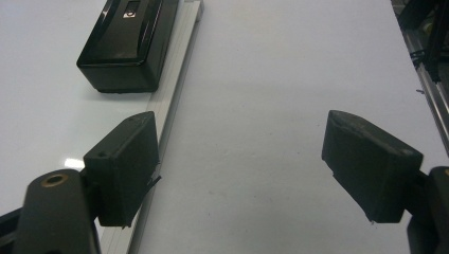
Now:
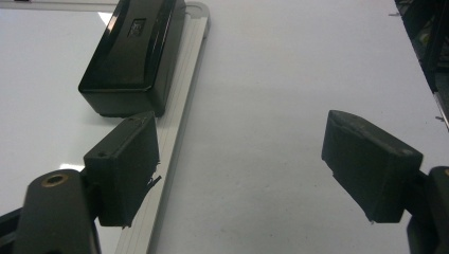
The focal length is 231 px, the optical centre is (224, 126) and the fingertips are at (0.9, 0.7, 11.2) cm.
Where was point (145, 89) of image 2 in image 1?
[139, 63]
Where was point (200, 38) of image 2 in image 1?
[193, 21]
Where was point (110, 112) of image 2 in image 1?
[107, 88]
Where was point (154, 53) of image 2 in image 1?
[147, 30]
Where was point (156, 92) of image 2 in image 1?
[148, 66]
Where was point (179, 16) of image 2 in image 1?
[173, 1]
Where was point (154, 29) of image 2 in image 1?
[147, 10]
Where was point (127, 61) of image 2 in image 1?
[122, 39]
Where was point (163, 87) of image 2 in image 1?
[156, 63]
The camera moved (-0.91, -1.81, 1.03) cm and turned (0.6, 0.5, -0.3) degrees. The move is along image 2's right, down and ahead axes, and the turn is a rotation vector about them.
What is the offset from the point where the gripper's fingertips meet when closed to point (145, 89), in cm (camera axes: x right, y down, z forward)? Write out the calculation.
Match in image 1: (139, 63)
Lens distortion: small
Without the rotation = (139, 63) rotated by (-0.6, -0.5, 0.3) degrees = (137, 65)
Shift in y = 65 - 89 = -24 px
Pixels from centre = 65 - 126 = -61 px
Depth = (focal length · move down - pixels from centre · move ahead) / shift = (231 · (-1.81) - (-61) · 1.03) / (-24) = (-418.11 - (-62.83)) / (-24) = -355.28 / (-24) = 14.8 cm
Right of the camera = (x - centre x) · depth / focal length = (145 - 224) · 14.8 / 231 = -5.1 cm
Down from the camera = (y - centre y) · depth / focal length = (89 - 126) · 14.8 / 231 = -2.4 cm
From the fingertips = (right, down, depth) - fingertips = (-5.1, -2.4, 14.8) - (0.9, 0.7, 11.2) = (-6.0, -3.1, 3.6) cm
Would closing now pinch that exact spot? no
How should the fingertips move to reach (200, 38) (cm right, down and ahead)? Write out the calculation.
Match in image 1: (193, 21)
Lens distortion: small, but the parallax is too slight for a reliable depth
Depth ≈ 20.3 cm
Right of the camera = (x - centre x) · depth / focal length = (200 - 224) · 20.3 / 231 = -2.1 cm
Down from the camera = (y - centre y) · depth / focal length = (38 - 126) · 20.3 / 231 = -7.7 cm
From the fingertips = (right, down, depth) - fingertips = (-2.1, -7.7, 20.3) - (0.9, 0.7, 11.2) = (-3.0, -8.4, 9.1) cm
Would closing now pinch that exact spot? no
